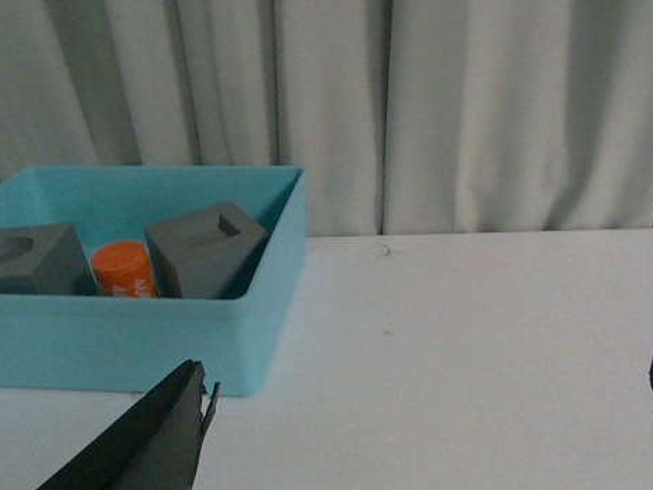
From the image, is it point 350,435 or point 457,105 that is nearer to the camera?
point 350,435

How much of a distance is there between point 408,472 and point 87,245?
45.7cm

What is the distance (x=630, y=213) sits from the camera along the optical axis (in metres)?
0.607

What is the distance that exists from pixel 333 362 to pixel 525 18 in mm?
360

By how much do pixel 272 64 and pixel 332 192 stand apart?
5.88 inches

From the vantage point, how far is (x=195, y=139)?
602 mm

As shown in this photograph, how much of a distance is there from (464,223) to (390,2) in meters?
0.253

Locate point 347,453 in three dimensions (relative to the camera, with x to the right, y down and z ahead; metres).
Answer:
(0.015, 0.148, 0.395)

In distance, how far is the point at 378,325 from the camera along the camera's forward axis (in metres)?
0.508

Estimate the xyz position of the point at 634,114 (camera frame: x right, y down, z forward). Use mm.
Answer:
(310, -131, 537)

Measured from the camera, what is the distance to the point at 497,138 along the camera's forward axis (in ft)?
1.883

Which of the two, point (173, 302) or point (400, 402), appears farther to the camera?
point (400, 402)

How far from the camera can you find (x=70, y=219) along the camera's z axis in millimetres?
636

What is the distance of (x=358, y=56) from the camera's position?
531 mm

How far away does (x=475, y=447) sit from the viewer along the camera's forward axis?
1.279 feet

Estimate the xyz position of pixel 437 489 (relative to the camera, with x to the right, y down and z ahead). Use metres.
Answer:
(0.074, 0.163, 0.365)

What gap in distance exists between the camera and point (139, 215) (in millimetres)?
619

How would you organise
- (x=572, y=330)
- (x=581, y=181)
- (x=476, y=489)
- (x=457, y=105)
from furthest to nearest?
(x=581, y=181) → (x=457, y=105) → (x=572, y=330) → (x=476, y=489)

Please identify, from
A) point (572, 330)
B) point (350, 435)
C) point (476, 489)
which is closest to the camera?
point (476, 489)

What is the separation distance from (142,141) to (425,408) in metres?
0.388

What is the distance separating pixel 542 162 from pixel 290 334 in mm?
325

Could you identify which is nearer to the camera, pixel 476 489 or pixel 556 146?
pixel 476 489

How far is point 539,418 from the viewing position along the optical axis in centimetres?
40.6
